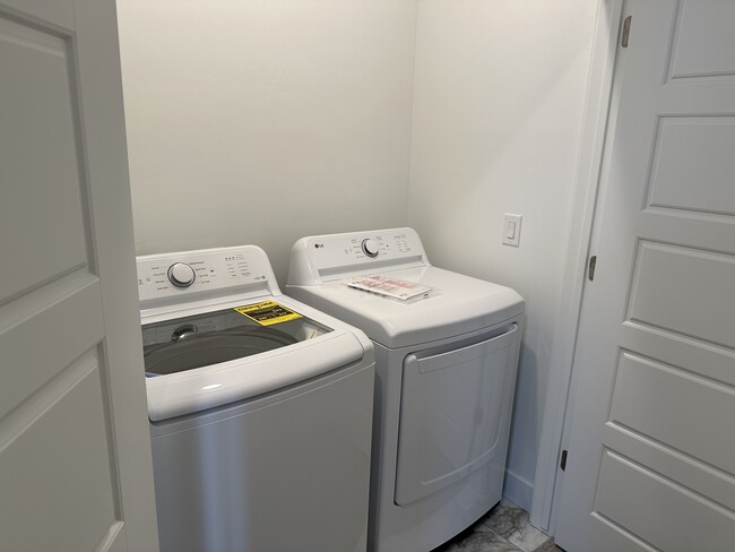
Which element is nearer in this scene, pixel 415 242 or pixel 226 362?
pixel 226 362

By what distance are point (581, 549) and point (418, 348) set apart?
3.39 feet

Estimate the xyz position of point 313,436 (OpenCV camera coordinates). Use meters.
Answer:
(-0.14, 0.42, 1.31)

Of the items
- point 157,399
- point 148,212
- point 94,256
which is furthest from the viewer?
point 148,212

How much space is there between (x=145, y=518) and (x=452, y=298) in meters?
1.11

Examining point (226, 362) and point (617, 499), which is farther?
point (617, 499)

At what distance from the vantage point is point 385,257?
205 cm

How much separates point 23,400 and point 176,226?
126 cm

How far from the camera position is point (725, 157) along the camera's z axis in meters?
1.33

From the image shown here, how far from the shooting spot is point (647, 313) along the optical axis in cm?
154

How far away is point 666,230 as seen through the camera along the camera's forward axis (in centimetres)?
146

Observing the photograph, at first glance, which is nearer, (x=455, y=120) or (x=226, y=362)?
(x=226, y=362)

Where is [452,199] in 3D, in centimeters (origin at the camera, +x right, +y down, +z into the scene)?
(37, -33, 217)

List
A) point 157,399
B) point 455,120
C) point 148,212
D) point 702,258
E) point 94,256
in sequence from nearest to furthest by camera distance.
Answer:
point 94,256
point 157,399
point 702,258
point 148,212
point 455,120

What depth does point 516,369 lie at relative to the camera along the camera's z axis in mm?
1862

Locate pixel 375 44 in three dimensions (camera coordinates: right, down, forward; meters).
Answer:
(0.04, -0.96, 2.10)

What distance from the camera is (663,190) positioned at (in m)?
1.46

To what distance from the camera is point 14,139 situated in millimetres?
535

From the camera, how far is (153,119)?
163 cm

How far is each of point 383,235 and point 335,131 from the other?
468 mm

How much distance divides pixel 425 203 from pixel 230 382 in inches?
55.9

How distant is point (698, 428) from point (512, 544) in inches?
32.6

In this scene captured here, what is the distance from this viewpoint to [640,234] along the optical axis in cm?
152
